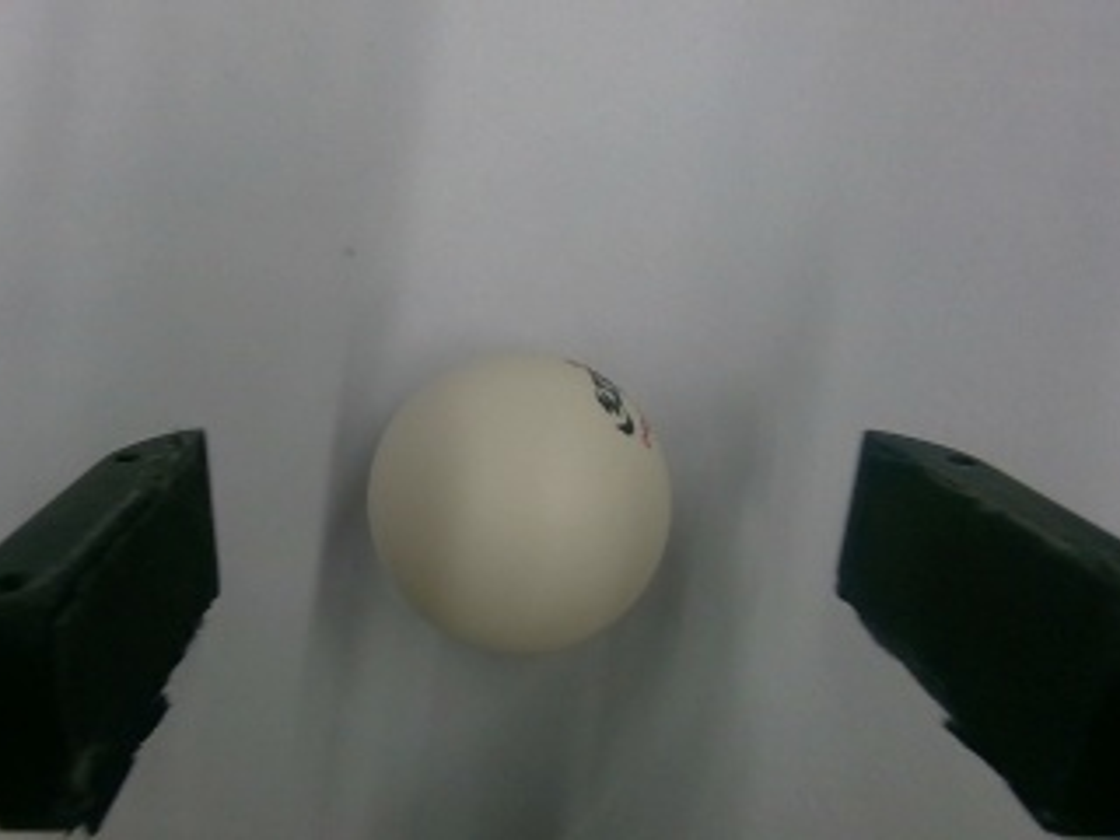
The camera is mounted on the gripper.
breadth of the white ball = 4 cm
